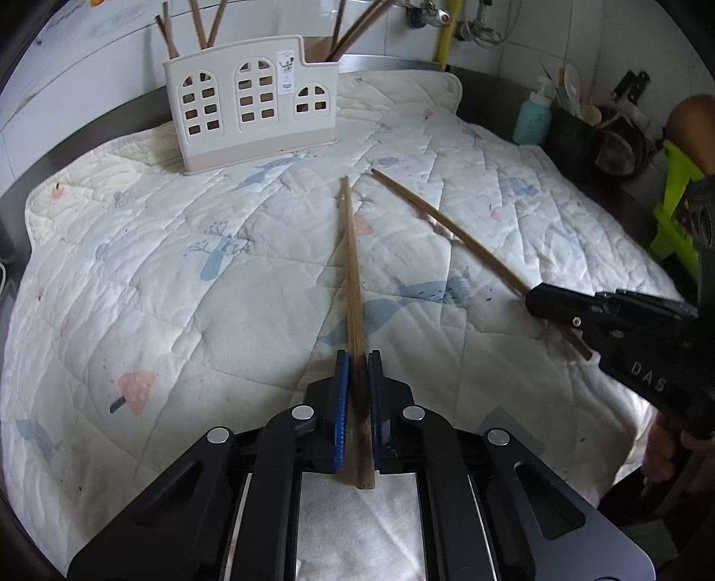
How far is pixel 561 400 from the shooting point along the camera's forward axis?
0.113 m

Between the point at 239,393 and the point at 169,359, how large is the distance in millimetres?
48

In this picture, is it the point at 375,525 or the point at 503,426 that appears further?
the point at 503,426

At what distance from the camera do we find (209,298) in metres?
0.146

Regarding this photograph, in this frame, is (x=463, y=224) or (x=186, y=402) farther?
(x=463, y=224)

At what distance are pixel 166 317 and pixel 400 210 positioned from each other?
0.185 metres

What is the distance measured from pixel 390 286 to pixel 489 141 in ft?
1.208

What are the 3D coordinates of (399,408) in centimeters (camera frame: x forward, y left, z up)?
(7.8, -1.2, -3.6)

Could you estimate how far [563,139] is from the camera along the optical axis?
34.6cm

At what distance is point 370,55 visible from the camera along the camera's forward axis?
0.324 meters

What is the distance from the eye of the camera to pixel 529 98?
0.361 meters

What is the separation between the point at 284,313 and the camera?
5.67 inches

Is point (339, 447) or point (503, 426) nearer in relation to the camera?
point (339, 447)

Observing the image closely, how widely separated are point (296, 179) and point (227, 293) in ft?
0.456

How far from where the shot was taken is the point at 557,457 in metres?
0.093

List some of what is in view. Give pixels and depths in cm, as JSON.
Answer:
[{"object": "quilted mat", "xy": [148, 286], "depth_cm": 14.8}]

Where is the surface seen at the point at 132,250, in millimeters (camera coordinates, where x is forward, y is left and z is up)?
(170, 190, 33)

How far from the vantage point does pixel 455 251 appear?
18.3 cm
